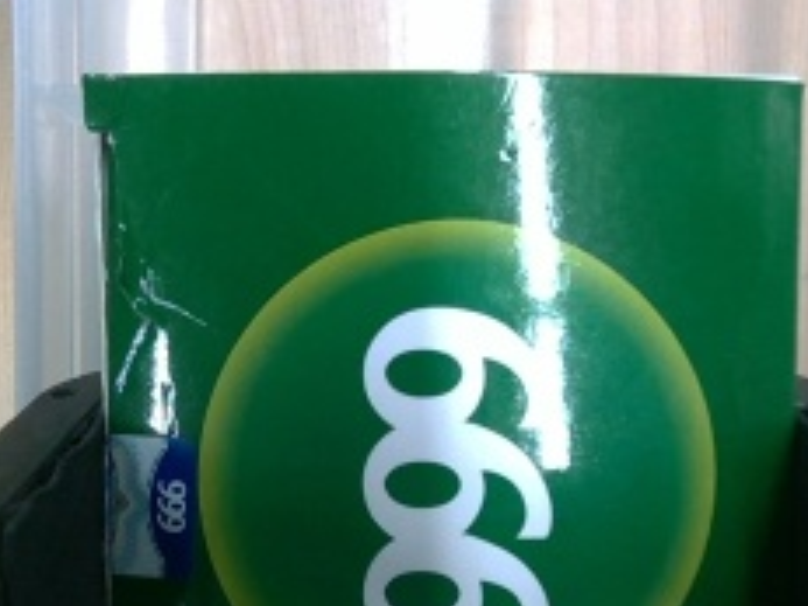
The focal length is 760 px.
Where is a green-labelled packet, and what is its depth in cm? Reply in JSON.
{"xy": [452, 267], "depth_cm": 7.7}
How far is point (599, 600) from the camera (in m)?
0.082
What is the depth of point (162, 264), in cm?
7.8
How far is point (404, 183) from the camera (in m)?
0.076
